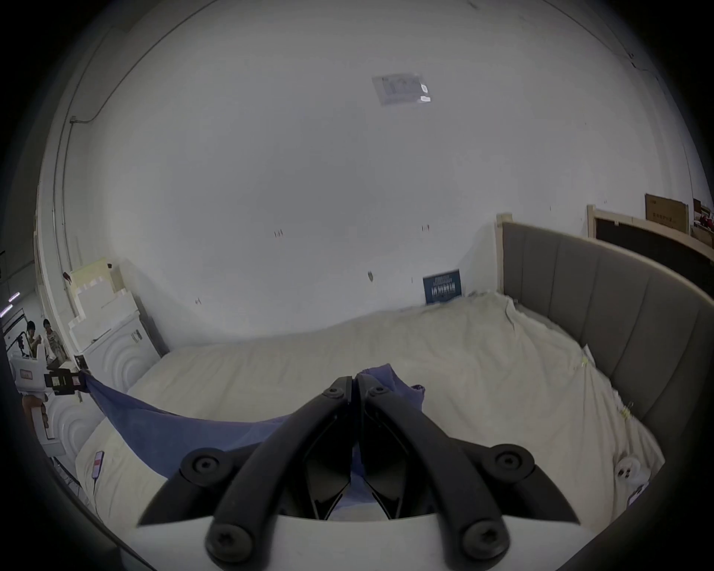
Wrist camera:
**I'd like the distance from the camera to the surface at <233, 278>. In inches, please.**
36.4 inches, roughly.

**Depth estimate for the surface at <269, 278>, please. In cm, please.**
Its depth is about 92.0 centimeters.

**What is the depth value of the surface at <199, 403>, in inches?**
21.8 inches from the camera.

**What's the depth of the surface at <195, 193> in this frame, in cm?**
Maybe 78.0 centimeters.

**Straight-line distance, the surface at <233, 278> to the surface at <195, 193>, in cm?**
49.1 centimeters or so.

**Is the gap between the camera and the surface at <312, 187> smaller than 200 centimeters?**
Yes.

